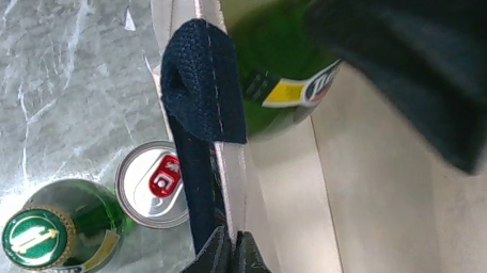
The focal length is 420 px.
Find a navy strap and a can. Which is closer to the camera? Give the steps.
Navy strap: pixel (201, 86), depth ~ 12.5 cm
Can: pixel (151, 193), depth ~ 23.9 cm
Compare the depths: 12.5 < 23.9
Answer: navy strap
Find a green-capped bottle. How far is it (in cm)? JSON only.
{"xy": [65, 233], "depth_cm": 18.0}
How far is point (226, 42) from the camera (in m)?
0.135
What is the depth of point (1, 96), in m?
0.342
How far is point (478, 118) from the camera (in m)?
0.100
